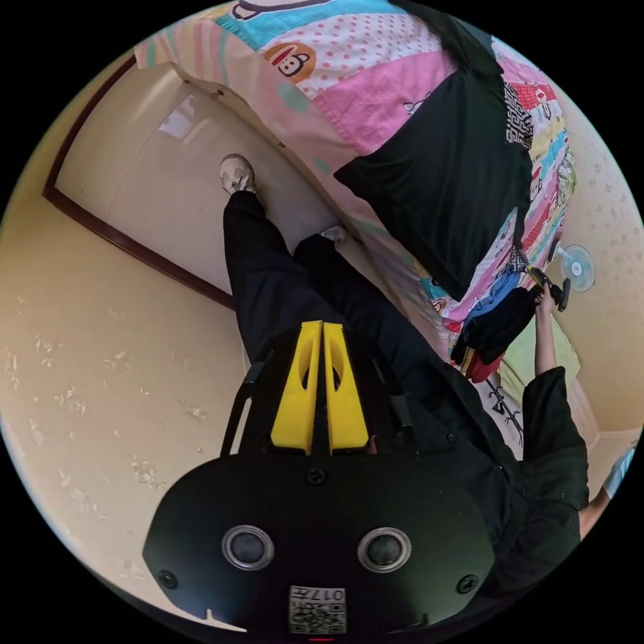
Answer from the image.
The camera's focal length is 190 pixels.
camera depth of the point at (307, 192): 60 centimetres
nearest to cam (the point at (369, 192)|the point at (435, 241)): the point at (369, 192)
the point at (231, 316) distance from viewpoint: 75 centimetres
